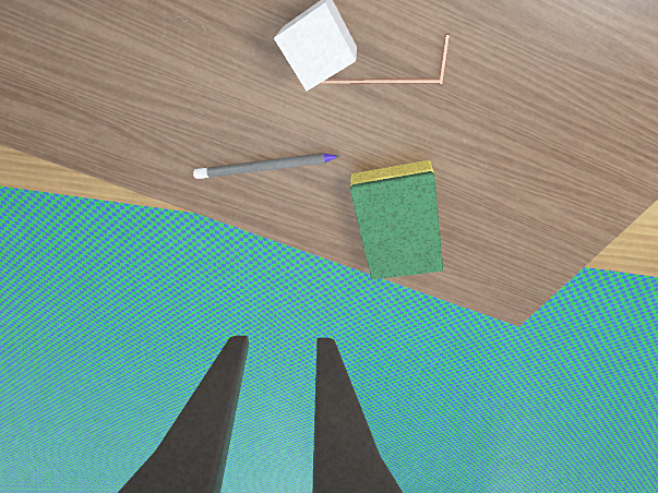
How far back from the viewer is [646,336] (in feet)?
4.304

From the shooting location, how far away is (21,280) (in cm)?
136.1

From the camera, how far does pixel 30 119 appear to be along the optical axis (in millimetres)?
323

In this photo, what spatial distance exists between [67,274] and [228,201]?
4.067 feet

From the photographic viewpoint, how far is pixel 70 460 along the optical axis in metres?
2.238

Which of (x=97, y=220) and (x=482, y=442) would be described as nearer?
(x=97, y=220)

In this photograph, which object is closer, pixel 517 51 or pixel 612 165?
pixel 517 51

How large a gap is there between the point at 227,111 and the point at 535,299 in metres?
0.333

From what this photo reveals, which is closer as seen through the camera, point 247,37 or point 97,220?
point 247,37

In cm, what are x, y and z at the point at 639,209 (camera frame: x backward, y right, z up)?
(-33.6, 25.2, 3.0)

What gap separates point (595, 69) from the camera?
0.273 meters

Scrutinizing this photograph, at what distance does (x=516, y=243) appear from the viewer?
0.365m

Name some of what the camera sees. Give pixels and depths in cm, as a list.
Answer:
- cube [316,44]: 24.2 cm
- pen [263,165]: 32.5 cm
- sponge [398,219]: 32.8 cm
- hex key [399,80]: 28.2 cm

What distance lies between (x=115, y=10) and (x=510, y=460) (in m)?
2.181

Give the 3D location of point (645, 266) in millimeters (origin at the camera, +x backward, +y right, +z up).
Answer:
(-371, 283, -18)

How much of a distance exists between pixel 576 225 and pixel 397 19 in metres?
0.226

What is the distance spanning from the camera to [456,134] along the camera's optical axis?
1.007 ft

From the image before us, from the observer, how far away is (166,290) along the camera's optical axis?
1.340 m
